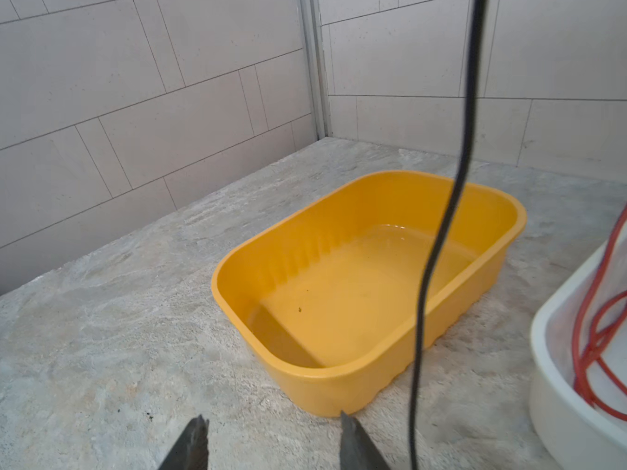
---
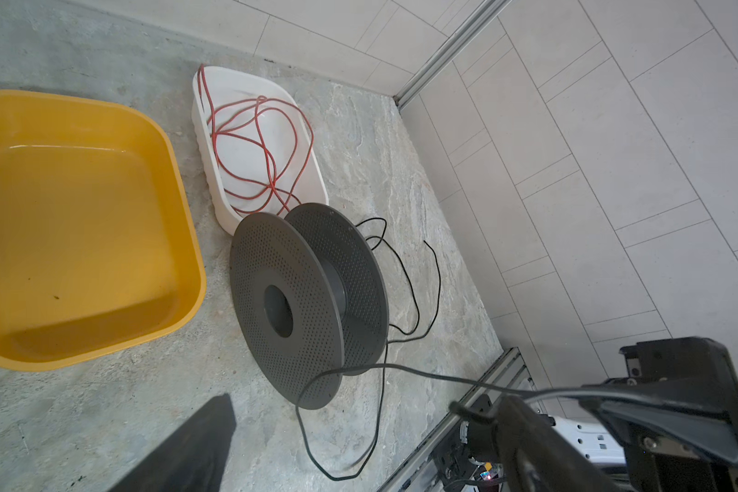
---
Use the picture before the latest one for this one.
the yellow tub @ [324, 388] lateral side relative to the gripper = Right.
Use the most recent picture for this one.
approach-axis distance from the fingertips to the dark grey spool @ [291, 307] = 0.182 meters.
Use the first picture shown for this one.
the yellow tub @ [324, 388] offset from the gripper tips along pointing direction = 0.066 meters.
